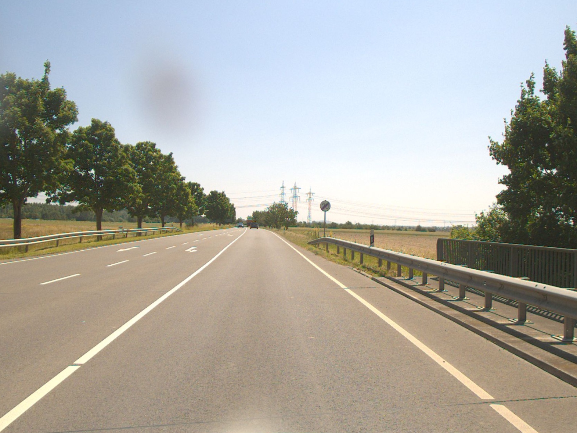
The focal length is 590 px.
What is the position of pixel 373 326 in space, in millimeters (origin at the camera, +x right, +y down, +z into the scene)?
(1198, 1489, 8422)

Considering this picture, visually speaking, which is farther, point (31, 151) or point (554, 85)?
point (31, 151)

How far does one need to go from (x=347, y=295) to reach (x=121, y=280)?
20.0ft

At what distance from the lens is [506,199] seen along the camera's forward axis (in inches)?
811

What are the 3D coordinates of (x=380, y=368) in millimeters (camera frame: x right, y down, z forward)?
(948, 1491, 6145)

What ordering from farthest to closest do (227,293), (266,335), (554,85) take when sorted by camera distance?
(554,85) → (227,293) → (266,335)

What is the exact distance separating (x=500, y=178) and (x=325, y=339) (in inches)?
634

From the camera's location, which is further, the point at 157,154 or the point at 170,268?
the point at 157,154

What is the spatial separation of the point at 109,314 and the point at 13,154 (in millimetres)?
24525

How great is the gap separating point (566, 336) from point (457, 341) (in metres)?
1.32

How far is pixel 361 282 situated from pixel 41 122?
24.3 metres

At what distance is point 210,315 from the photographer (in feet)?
30.9

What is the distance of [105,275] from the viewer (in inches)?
646

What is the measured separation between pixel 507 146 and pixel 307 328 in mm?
14417

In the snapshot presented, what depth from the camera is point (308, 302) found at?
11.0m

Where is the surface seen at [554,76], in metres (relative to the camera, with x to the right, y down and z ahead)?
(9.34, -4.68, 21.02)

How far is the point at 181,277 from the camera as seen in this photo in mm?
16022

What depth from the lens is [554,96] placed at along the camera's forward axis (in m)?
21.3

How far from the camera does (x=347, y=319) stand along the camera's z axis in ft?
30.1

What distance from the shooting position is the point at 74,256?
2493 cm

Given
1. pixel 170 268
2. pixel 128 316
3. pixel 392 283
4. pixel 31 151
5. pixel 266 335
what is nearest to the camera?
pixel 266 335

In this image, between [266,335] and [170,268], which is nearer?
[266,335]

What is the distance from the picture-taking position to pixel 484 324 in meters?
8.42
